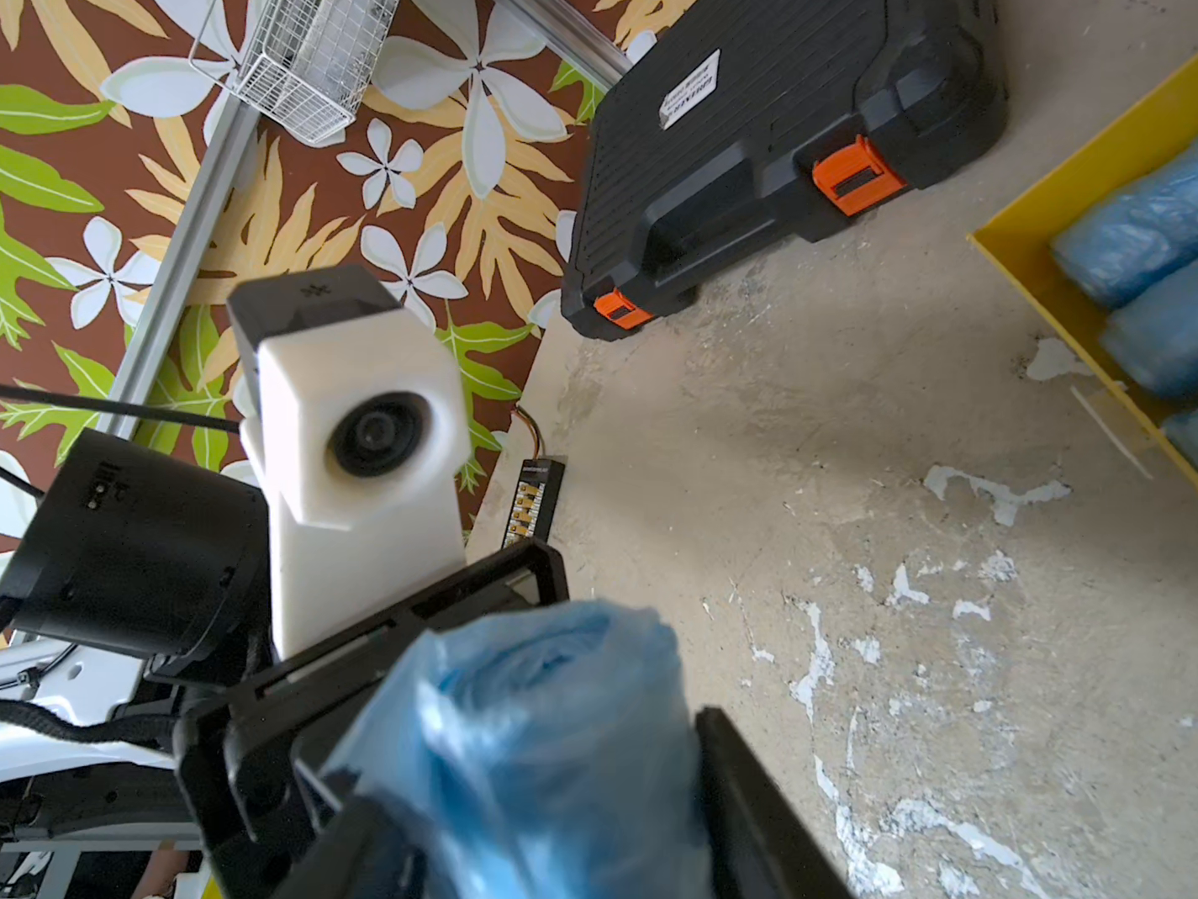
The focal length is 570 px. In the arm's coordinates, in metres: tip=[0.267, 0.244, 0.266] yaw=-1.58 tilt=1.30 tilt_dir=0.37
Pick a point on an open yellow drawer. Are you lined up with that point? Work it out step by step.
Open yellow drawer: at (1154, 118)
Going straight down, the gripper lands at: (1104, 821)
Offset right in the picture: about 0.134 m
Offset up in the picture: about 0.212 m
Picture right, in the arm's axes = (cos(yaw), sin(yaw)) = (cos(-1.58), sin(-1.58)) = (-0.009, -1.000)
Picture up, in the arm's axes = (-sin(yaw), cos(yaw)) = (1.000, -0.009)
Move = offset right * picture right + offset up * picture up = 0.134 * (-0.009, -1.000) + 0.212 * (1.000, -0.009) = (0.211, -0.136) m
New position = tip + move = (0.267, 0.244) + (0.211, -0.136) = (0.478, 0.108) m
Distance to move = sqrt(0.211^2 + (-0.136)^2) = 0.251 m
Lined up (within 0.02 m)? 0.251 >= 0.02, so no
